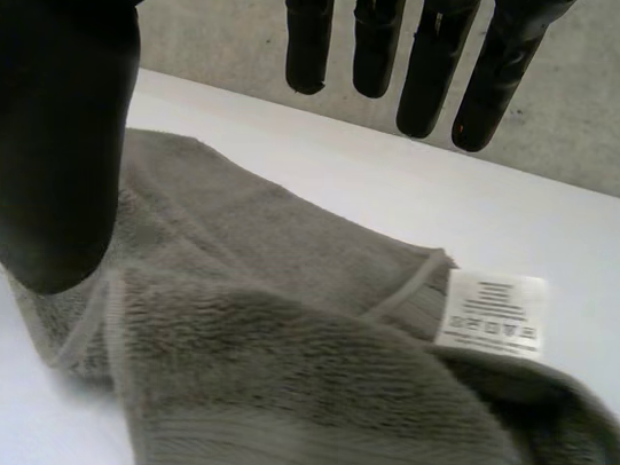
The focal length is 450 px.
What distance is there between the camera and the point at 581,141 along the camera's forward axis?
0.602 meters

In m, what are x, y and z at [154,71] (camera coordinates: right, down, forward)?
(-0.319, -0.330, 0.906)

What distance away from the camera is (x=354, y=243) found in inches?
16.02

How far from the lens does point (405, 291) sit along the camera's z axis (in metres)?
0.356

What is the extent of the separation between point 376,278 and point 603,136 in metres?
0.426

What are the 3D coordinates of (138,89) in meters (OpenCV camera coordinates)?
(-0.297, -0.247, 0.764)

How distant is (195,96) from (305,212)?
17.02 inches

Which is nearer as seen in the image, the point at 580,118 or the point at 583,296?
the point at 583,296

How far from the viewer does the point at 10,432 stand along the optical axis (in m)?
0.240

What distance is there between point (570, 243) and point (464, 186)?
139 mm

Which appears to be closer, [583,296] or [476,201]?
[583,296]

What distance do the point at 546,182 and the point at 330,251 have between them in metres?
0.387

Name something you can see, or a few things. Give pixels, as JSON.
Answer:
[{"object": "towel", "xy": [279, 399]}]

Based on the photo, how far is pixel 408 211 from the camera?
480mm

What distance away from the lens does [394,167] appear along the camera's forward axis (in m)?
0.586

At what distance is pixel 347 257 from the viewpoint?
0.389 meters

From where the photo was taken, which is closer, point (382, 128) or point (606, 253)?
point (606, 253)

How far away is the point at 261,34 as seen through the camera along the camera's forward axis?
766 millimetres
